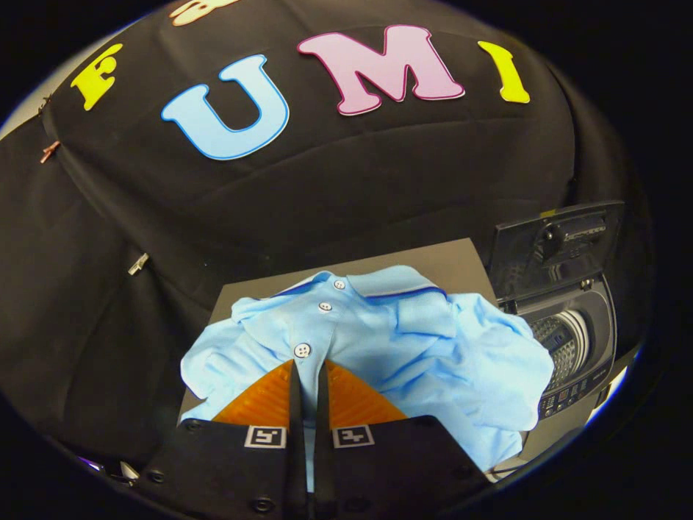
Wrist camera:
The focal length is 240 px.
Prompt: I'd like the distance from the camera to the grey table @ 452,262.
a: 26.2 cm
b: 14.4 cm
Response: a: 26.2 cm

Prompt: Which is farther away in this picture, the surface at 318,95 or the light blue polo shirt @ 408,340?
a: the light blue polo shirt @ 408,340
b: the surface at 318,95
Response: b: the surface at 318,95

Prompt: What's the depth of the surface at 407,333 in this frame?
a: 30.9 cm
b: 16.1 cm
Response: b: 16.1 cm

